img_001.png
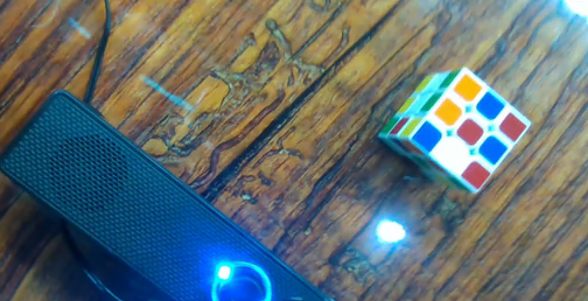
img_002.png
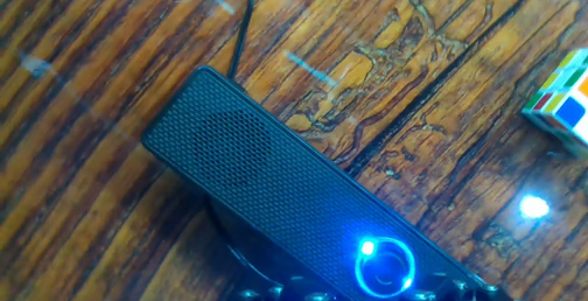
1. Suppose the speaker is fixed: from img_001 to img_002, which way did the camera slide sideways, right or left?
left
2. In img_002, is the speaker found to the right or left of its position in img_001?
right
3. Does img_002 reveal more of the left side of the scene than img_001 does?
yes
